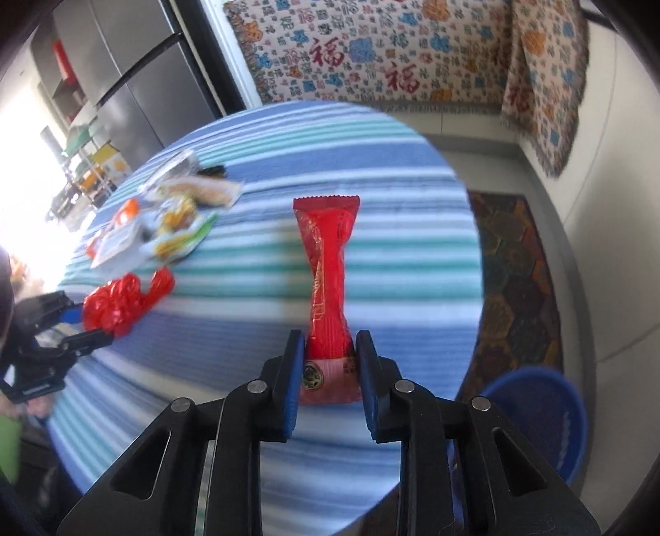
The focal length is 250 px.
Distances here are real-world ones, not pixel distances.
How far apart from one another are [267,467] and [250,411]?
0.078 metres

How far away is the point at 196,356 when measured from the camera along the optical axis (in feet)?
0.497

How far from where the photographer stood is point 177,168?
22.4 cm

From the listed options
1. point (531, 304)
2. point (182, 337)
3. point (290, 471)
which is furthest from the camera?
point (531, 304)

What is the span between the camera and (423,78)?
24.43 inches

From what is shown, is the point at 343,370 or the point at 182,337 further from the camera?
the point at 182,337

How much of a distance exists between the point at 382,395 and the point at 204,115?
116.0cm

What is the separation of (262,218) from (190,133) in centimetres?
41.5

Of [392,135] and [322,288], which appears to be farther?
[392,135]

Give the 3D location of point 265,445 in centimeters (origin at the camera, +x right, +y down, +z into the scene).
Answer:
(-3.4, 9.4, 11.4)

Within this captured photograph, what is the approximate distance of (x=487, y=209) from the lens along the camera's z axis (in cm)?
70.4

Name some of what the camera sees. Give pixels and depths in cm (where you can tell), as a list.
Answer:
- blue bin (536, 421)
- long red snack wrapper (328, 264): 12.4 cm
- patterned cloth (371, 54)
- dark rug (515, 268): 57.9 cm

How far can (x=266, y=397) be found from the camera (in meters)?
0.071

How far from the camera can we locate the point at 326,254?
0.126 m

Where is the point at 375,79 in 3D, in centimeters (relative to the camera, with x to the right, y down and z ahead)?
(16.6, -66.3, 67.0)

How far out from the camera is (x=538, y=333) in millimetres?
474

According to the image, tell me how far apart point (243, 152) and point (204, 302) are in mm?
218

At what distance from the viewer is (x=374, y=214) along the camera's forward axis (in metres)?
0.185
